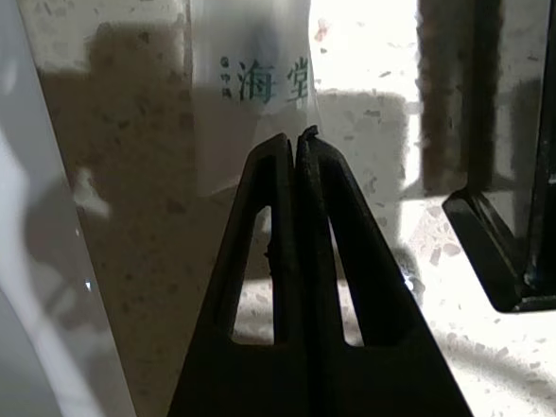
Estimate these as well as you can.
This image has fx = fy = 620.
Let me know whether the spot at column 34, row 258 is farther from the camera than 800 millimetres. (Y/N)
N.
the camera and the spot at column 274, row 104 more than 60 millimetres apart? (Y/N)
Y.
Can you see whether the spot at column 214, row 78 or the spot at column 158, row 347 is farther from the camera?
The spot at column 158, row 347.
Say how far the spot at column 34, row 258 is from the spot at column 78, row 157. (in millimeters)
306 millimetres.
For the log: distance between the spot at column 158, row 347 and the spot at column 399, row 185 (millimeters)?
88 millimetres.
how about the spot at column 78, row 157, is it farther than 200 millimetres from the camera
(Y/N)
N.
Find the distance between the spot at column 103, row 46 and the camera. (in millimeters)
148 millimetres.
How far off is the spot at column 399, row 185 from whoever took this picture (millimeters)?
168 millimetres.
